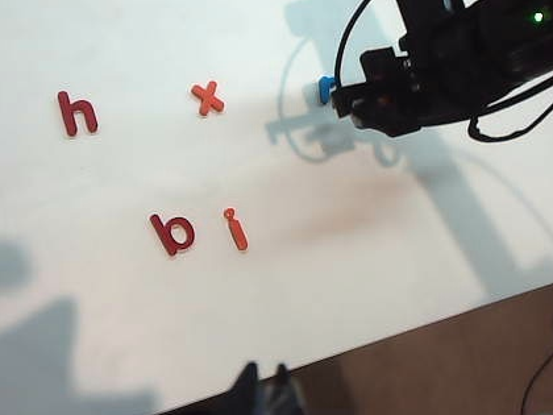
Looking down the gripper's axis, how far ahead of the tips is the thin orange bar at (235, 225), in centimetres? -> 29.5 cm
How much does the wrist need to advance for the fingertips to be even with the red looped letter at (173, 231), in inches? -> 10.9 in
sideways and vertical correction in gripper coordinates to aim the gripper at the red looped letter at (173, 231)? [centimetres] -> 10.1 cm left, then 18.0 cm down
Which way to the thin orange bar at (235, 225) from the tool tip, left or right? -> left
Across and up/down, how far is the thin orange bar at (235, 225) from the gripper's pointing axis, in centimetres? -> 5.9 cm left, then 18.8 cm down
